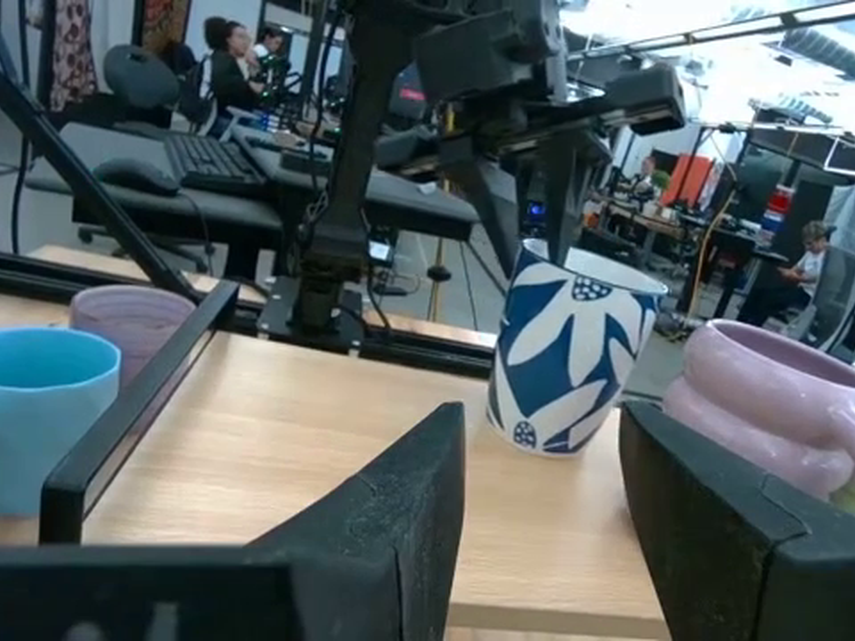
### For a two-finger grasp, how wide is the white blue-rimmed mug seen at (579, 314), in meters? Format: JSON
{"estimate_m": 0.075}

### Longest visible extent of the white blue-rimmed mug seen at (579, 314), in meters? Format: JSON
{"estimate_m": 0.129}

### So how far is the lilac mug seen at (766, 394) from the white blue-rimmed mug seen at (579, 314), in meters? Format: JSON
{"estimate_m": 0.100}

